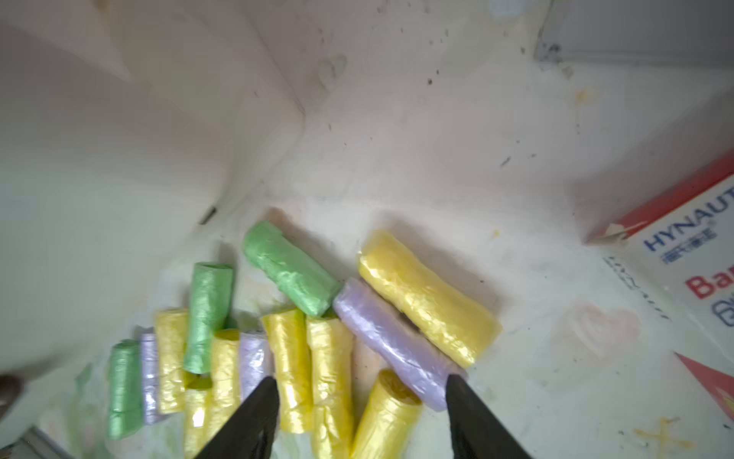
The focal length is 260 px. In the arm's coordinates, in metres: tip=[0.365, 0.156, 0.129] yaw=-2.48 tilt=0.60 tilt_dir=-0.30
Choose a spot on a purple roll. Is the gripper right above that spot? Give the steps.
Purple roll: pixel (392, 345)
Spot straight below the gripper: (412, 317)
Error right in the picture ≈ -0.014 m
Error up in the picture ≈ -0.021 m
Picture right, in the arm's axes = (cos(yaw), sin(yaw)) = (cos(-2.48), sin(-2.48)) = (-0.789, -0.614)
Picture up, in the arm's axes = (-sin(yaw), cos(yaw)) = (0.614, -0.789)
Move = error right × picture right + error up × picture up = -0.014 × (-0.789, -0.614) + (-0.021) × (0.614, -0.789) = (-0.002, 0.025) m
Goal = tip + move = (0.365, 0.156) + (-0.002, 0.025) = (0.363, 0.181) m
Length of the move = √((-0.002)² + 0.025²) = 0.025 m
Lined up (within 0.02 m)? 0.025 ≥ 0.02, so no
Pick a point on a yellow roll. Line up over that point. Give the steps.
Yellow roll: pixel (429, 293)
Spot straight below the gripper: (412, 317)
Error right in the picture ≈ 0.012 m
Error up in the picture ≈ 0.016 m
Picture right, in the arm's axes = (cos(yaw), sin(yaw)) = (cos(-2.48), sin(-2.48)) = (-0.789, -0.614)
Picture up, in the arm's axes = (-sin(yaw), cos(yaw)) = (0.614, -0.789)
Move = error right × picture right + error up × picture up = 0.012 × (-0.789, -0.614) + 0.016 × (0.614, -0.789) = (0.000, -0.020) m
Goal = tip + move = (0.365, 0.156) + (0.000, -0.020) = (0.365, 0.136) m
Length of the move = √(0.000² + (-0.020)²) = 0.02000 m
Lined up before moving (within 0.02 m)? 0.02000 ≥ 0.02, so no
